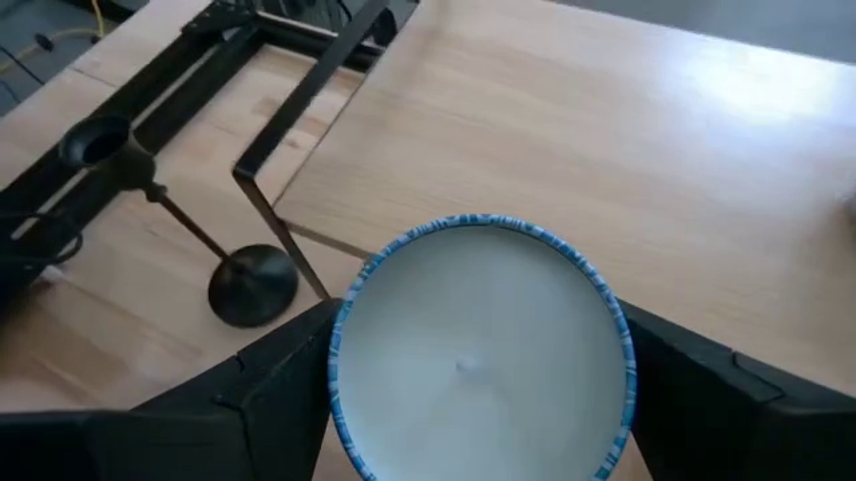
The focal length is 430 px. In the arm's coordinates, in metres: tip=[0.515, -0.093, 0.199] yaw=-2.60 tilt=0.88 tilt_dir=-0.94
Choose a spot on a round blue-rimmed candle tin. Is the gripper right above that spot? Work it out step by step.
Round blue-rimmed candle tin: at (478, 354)
Going straight down, the gripper lands at: (476, 314)
Offset right in the picture: about 0.000 m
Offset up in the picture: about -0.014 m
Picture right, in the arm's axes = (cos(yaw), sin(yaw)) = (cos(-2.60), sin(-2.60)) = (-0.857, -0.516)
Picture up, in the arm's axes = (-sin(yaw), cos(yaw)) = (0.516, -0.857)
Move = offset right * picture right + offset up * picture up = 0.000 * (-0.857, -0.516) + (-0.014) * (0.516, -0.857) = (-0.007, 0.012) m
Target = tip + move = (0.515, -0.093) + (-0.007, 0.012) = (0.508, -0.081) m
Length of the move = sqrt((-0.007)^2 + 0.012^2) = 0.014 m
Lined up (within 0.02 m)? 0.014 < 0.02, so yes
